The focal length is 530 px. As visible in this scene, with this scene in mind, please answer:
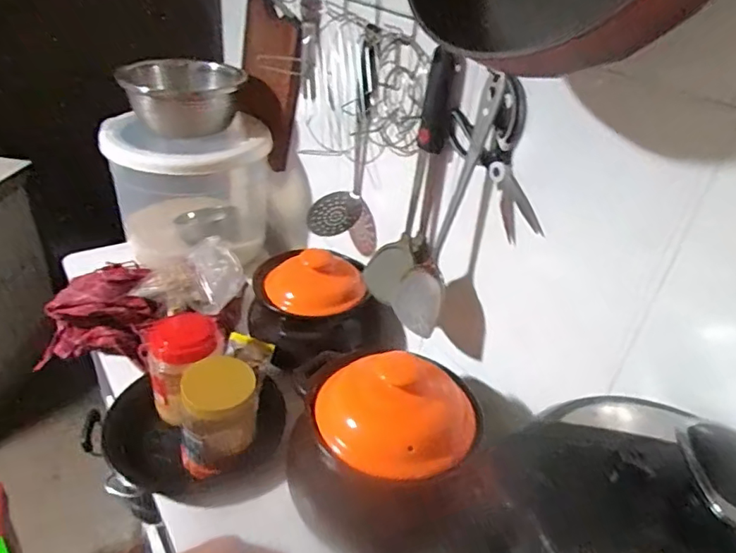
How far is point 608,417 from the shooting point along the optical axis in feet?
1.497

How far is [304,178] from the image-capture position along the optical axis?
1.197 metres

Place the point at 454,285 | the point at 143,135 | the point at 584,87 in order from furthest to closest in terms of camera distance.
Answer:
the point at 143,135 > the point at 454,285 > the point at 584,87

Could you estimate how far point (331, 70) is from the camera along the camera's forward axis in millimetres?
938

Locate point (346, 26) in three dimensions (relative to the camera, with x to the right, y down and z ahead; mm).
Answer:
(-35, -403, 860)

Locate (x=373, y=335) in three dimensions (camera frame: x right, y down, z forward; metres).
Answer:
(0.009, 0.093, 0.842)

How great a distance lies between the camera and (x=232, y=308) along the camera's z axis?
102.2 centimetres

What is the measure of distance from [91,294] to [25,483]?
3.228 feet

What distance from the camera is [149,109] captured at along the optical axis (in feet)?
3.256

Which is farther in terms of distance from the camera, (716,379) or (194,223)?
(194,223)

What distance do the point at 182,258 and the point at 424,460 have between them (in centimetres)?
64.2

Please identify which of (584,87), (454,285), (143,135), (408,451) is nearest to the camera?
(584,87)

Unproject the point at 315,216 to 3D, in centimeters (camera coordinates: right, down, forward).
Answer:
(-9.3, -10.7, 94.7)

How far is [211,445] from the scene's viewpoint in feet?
2.285

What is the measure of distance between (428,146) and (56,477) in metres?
1.532

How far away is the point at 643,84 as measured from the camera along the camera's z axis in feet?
1.549

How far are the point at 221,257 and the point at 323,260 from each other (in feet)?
0.726

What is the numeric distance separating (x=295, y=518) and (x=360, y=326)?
28.9 cm

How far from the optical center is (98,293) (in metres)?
0.925

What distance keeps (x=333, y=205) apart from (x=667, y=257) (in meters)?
0.531

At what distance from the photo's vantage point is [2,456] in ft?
5.209

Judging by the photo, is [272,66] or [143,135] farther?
[143,135]

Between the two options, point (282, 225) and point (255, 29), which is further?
point (282, 225)
